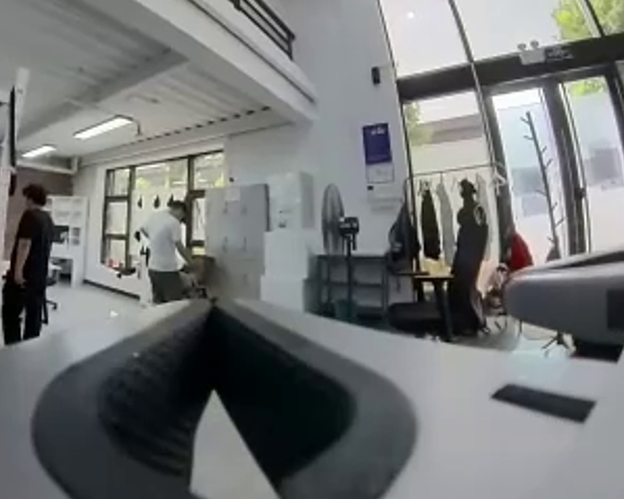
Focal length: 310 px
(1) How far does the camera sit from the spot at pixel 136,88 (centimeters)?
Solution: 244.7 cm
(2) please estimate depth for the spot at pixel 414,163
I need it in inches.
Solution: 147.0 in
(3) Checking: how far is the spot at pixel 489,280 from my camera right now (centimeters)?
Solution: 320.4 cm
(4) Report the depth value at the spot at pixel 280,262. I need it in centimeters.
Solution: 357.5 cm
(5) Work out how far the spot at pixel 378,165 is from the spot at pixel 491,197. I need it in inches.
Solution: 50.7 in
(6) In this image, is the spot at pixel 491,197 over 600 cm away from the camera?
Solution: Nope
